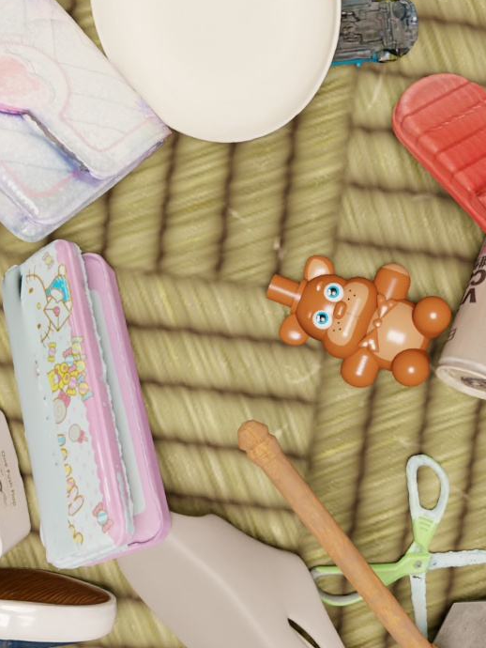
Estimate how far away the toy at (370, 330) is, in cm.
61.6
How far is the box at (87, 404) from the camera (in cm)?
57.8
